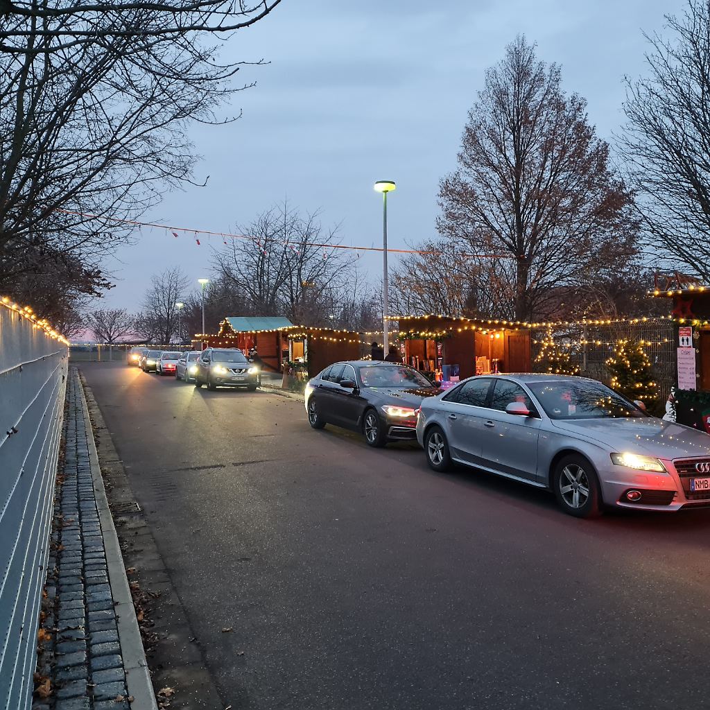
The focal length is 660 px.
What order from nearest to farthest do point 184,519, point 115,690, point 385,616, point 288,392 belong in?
point 115,690 < point 385,616 < point 184,519 < point 288,392

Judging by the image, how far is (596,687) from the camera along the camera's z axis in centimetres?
354

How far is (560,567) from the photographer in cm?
544

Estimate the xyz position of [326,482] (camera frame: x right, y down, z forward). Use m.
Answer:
(-0.38, 1.71, 8.80)

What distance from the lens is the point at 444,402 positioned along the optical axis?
9.54 metres

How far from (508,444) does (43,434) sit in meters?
5.13

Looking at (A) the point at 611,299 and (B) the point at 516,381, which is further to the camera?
(A) the point at 611,299

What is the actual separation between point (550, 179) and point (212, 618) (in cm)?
2368

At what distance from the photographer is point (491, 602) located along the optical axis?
15.5 feet

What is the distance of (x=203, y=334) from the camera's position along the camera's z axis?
54.1 meters

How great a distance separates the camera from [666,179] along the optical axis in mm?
15898

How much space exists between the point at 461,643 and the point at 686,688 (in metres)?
1.25

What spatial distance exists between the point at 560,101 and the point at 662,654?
24833 mm

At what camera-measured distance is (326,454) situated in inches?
435

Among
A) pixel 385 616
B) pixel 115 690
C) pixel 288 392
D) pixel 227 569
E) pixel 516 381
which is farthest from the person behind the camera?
pixel 288 392

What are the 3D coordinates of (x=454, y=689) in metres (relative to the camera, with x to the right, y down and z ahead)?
(0.54, 1.80, 3.55)

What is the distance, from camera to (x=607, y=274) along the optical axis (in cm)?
2488

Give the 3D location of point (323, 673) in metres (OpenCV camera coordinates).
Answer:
(-0.18, 1.81, 3.75)

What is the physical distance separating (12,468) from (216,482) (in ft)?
20.0

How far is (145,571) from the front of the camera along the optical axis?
5527mm

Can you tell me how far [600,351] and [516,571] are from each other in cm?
1349

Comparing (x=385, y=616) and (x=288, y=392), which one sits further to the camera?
(x=288, y=392)

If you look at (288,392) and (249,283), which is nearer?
(288,392)
